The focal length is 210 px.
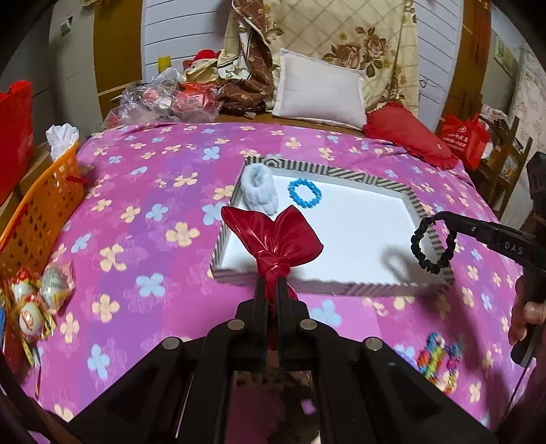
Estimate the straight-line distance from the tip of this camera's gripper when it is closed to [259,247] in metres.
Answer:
0.029

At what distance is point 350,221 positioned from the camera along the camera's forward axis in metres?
0.319

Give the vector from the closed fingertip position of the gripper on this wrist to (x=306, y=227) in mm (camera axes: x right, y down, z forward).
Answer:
(26, -36, 33)

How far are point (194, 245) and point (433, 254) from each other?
0.367 m

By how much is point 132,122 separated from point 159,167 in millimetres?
356

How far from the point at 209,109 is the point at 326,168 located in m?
0.552

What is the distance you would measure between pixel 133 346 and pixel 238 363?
0.610 ft

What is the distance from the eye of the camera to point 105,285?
20.2cm

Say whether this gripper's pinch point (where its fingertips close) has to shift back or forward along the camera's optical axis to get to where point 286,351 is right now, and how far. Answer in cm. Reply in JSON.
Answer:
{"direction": "back", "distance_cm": 6.2}

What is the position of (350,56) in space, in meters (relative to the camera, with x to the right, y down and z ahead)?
(0.366, -0.816, 0.686)

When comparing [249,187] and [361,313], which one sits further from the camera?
[249,187]

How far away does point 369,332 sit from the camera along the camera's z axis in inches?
7.97

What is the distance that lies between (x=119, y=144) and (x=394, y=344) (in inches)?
28.28

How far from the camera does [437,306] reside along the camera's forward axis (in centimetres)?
22.3

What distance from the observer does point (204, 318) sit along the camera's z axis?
0.201 metres

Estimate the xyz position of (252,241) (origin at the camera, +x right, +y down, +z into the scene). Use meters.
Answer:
(-0.015, 0.009, 0.148)

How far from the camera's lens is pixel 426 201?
0.402 metres

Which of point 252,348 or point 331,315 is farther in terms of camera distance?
point 331,315

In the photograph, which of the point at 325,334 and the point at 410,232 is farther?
the point at 410,232

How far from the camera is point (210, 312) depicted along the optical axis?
207mm

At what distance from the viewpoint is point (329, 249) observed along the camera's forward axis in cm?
27.9

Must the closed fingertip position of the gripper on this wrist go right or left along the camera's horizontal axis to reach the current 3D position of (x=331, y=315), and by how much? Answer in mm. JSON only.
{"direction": "right", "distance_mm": 65}

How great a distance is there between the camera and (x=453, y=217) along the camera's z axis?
0.543ft

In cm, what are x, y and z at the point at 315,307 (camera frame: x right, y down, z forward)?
(4.8, 8.8, 22.3)

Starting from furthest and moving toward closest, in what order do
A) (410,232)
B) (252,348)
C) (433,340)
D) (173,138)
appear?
(173,138) → (410,232) → (433,340) → (252,348)

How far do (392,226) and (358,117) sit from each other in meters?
0.638

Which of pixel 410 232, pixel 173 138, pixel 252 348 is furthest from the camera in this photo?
pixel 173 138
